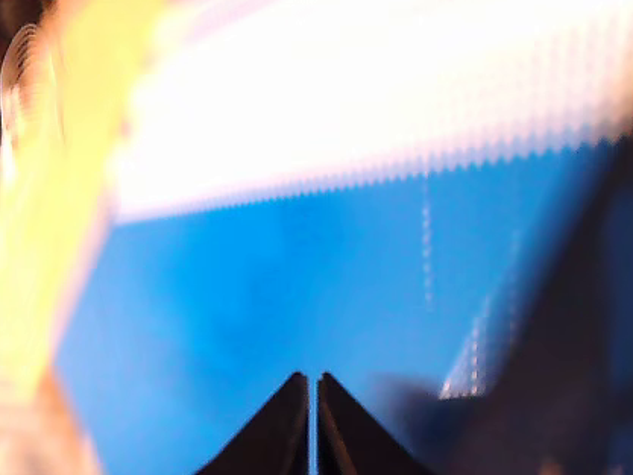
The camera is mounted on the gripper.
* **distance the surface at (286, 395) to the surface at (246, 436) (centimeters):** 1.6
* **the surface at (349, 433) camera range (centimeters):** 10.3
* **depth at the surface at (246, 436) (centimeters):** 10.2
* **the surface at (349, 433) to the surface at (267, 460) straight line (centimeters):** 1.5
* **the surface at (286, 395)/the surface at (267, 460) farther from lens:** surface at (286, 395)
